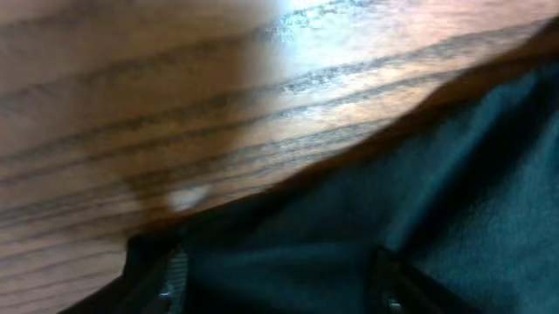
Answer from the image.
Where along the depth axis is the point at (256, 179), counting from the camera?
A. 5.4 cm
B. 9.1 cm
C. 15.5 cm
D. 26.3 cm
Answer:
B
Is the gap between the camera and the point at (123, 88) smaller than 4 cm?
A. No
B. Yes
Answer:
A
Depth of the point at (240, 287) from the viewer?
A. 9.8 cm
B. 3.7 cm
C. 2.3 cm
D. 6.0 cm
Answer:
A
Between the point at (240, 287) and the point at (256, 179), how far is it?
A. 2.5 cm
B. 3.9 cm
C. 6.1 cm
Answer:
B
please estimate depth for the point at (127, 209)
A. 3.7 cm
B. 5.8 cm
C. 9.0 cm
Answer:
C
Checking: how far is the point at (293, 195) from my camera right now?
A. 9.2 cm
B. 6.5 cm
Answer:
A
